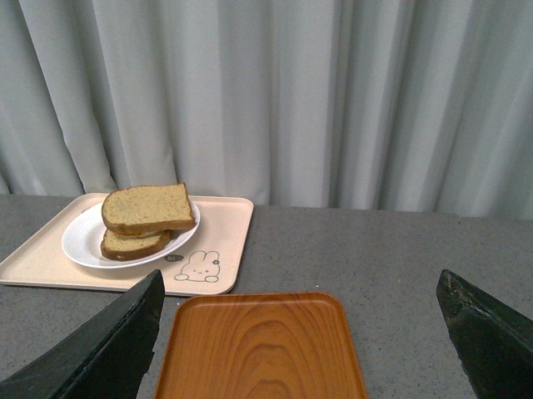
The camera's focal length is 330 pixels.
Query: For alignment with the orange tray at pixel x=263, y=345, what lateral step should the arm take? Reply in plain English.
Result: Centering the tool tip on the orange tray at pixel x=263, y=345 calls for a sideways translation of 1.3 cm to the left.
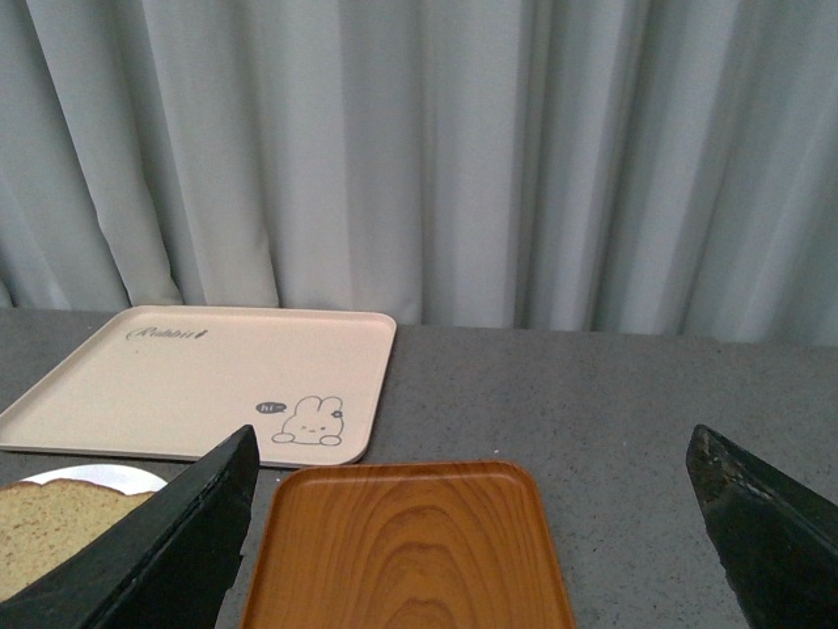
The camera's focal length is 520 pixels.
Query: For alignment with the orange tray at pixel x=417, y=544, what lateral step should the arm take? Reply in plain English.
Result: Centering the tool tip on the orange tray at pixel x=417, y=544 calls for a sideways translation of 1.1 cm to the left.
